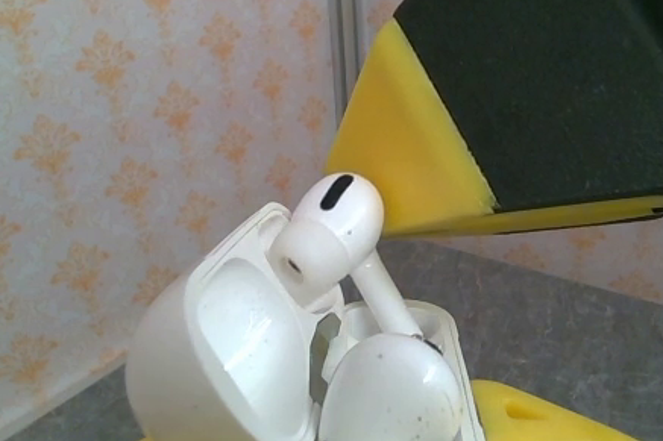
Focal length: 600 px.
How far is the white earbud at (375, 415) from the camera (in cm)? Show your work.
Physical size ~ 1.6 cm
Edge pixels: (325, 403), (454, 436)
Size in the image = sqrt((454 - 325)**2 + (436 - 403)**2) = 133 px
Depth = focal length * physical size / size in the image = 600 * 1.6 / 133 = 7.2 cm
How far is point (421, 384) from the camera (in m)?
0.071
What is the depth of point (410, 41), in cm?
9.3
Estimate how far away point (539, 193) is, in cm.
8.5
